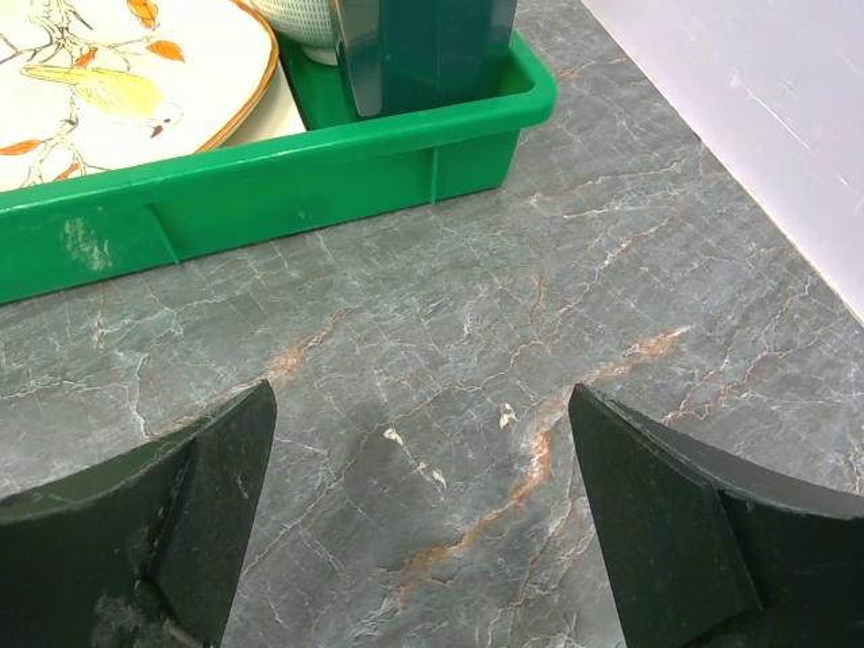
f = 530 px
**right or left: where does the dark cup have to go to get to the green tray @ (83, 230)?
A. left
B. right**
A.

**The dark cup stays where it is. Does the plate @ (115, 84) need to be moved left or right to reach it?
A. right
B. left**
A.

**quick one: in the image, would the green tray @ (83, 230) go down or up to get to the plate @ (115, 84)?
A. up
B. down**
A.

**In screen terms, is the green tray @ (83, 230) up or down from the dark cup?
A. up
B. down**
B.

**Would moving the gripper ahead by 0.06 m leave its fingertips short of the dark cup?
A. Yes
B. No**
A.

